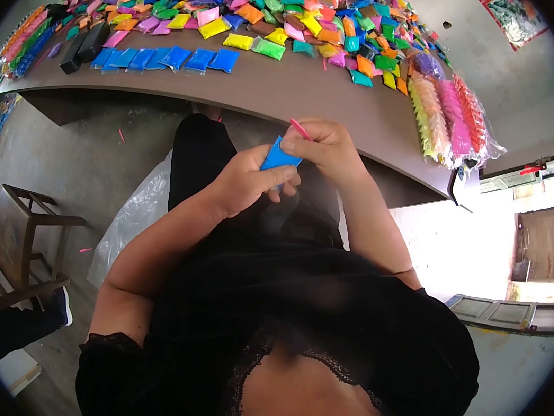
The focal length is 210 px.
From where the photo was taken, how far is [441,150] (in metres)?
0.45

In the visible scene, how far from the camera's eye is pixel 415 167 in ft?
1.63

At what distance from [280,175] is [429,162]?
542mm

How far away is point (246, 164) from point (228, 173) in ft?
0.08

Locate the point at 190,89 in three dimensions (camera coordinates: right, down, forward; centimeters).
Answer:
(-17.9, -24.7, 36.8)

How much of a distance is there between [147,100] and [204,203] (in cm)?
109.5

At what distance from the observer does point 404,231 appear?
127.8 cm

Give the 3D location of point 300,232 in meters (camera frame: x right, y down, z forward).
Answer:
(0.035, 0.035, 0.305)

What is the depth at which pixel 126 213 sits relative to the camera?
711 mm

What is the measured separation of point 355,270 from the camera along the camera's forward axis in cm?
23.5

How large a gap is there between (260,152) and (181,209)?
0.12 metres

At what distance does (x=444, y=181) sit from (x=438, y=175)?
0.168 ft

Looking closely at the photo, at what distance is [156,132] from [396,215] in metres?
1.52

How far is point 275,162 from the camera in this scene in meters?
0.27

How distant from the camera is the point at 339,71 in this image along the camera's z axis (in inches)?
17.99

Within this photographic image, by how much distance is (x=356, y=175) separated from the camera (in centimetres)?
25.6

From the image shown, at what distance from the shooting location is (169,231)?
243 millimetres

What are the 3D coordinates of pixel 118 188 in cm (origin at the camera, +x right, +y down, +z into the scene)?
(-78.7, -8.9, 84.4)
